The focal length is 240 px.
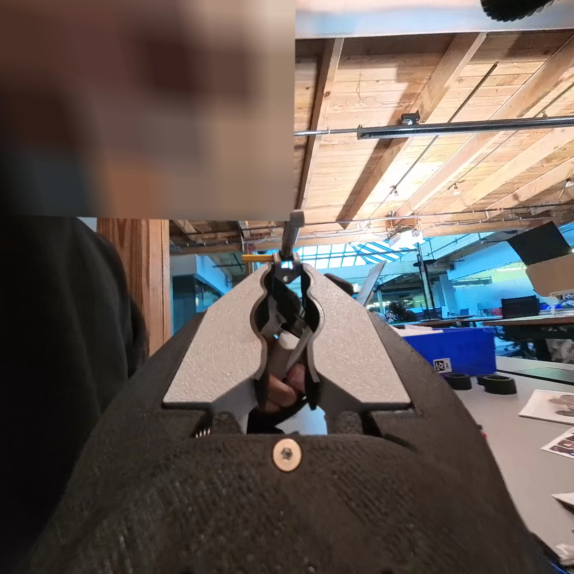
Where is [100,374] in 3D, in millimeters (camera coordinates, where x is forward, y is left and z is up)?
(256, 198, -93)

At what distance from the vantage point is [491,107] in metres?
3.131

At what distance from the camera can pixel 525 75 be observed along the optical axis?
2.759 m

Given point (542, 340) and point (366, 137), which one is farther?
point (366, 137)

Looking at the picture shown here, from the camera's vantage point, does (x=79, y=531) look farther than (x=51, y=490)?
No

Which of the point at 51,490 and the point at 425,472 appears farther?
the point at 51,490

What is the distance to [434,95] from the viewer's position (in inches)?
103.30

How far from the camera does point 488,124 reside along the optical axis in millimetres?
2852

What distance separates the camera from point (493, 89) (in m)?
2.888

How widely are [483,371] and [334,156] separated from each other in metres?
3.909

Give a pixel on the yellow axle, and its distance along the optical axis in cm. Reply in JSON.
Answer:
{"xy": [256, 258], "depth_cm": 14.6}

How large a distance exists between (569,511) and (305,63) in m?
3.265

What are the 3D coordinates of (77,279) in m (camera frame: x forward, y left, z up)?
(0.254, 0.221, 0.007)

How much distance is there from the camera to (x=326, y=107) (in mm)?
2572

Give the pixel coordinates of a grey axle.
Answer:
[294, 231]

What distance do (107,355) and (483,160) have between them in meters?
5.886

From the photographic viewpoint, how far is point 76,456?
0.191m

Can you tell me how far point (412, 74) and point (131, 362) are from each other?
12.078ft

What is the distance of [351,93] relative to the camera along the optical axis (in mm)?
2755
